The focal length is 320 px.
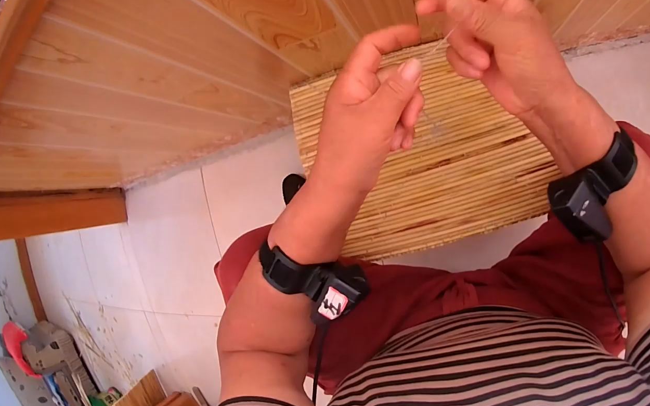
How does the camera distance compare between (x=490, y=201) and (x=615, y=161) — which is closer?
(x=615, y=161)

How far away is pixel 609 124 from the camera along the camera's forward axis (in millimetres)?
163

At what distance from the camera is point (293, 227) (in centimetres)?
25.7

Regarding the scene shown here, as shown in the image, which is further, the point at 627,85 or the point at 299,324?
the point at 627,85

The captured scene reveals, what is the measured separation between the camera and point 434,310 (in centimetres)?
40.0

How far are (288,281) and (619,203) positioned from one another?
28.8 centimetres

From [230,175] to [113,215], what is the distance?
707 millimetres

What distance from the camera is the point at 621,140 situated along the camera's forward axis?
6.35 inches

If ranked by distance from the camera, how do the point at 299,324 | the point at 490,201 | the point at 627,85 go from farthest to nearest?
1. the point at 627,85
2. the point at 490,201
3. the point at 299,324

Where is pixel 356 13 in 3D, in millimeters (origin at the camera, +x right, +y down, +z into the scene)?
(31, -225, 333)

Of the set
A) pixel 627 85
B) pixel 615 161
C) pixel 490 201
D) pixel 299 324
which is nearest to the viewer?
pixel 615 161

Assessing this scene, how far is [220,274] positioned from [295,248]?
0.198 metres

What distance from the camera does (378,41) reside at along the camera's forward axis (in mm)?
209

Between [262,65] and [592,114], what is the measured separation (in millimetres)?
452

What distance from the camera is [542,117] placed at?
0.615 ft

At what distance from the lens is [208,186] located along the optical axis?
0.966 meters

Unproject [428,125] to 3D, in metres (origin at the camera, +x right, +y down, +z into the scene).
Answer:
(0.161, -0.119, 0.469)

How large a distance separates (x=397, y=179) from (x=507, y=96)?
29.5 cm

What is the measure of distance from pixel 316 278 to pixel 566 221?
0.687 ft

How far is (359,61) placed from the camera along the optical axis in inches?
8.29

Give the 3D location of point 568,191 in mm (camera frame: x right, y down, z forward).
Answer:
(168, -2, 177)

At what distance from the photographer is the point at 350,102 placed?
21.1 centimetres
